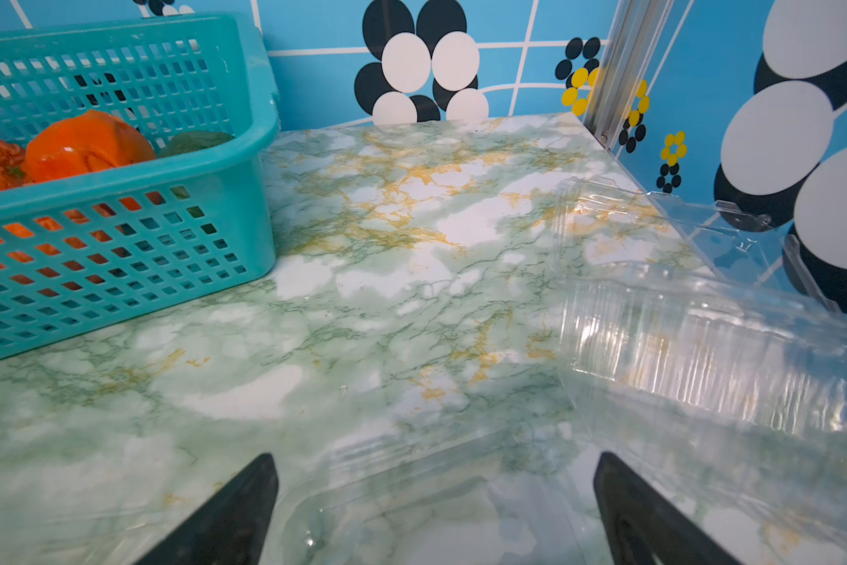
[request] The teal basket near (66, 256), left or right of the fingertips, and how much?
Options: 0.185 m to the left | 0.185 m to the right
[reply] 0.185 m to the left
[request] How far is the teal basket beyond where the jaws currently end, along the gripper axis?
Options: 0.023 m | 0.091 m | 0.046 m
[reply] 0.091 m
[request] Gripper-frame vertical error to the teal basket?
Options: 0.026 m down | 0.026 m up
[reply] 0.026 m up
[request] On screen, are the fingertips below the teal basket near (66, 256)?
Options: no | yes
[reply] yes
